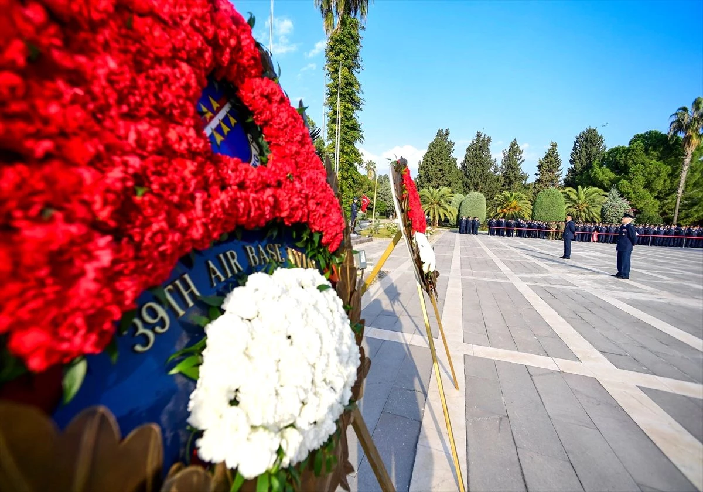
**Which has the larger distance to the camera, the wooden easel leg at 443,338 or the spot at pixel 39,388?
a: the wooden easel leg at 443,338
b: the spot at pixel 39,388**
a

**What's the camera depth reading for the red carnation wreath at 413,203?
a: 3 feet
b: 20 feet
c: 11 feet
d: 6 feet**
c

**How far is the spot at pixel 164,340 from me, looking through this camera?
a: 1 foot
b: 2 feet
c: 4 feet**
c

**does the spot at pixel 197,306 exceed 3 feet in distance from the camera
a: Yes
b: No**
a

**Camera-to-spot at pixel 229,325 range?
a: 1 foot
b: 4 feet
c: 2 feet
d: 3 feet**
b

